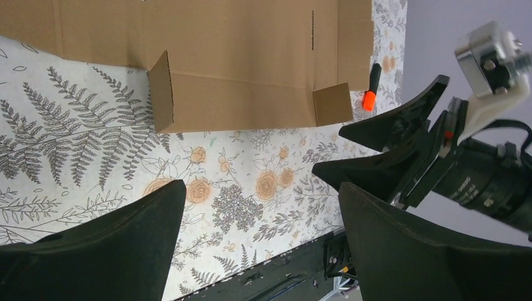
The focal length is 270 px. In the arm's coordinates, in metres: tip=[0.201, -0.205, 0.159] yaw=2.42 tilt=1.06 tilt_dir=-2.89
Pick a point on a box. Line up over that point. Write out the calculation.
Box: at (253, 63)
Spot straight below the gripper: (151, 164)
Error right in the image: about 0.126 m
Error up in the image: about 0.117 m
Image right, in the arm's axes = (cos(yaw), sin(yaw)) = (cos(2.42), sin(2.42)) = (-0.751, 0.661)
Image up, in the arm's axes = (-sin(yaw), cos(yaw)) = (-0.661, -0.751)
Move = error right * image right + error up * image up = 0.126 * (-0.751, 0.661) + 0.117 * (-0.661, -0.751) = (-0.172, -0.005) m
New position = tip + move = (0.201, -0.205) + (-0.172, -0.005) = (0.029, -0.210) m
Distance to move = sqrt((-0.172)^2 + (-0.005)^2) = 0.172 m
Lined up before moving (within 0.02 m)? 0.172 >= 0.02, so no
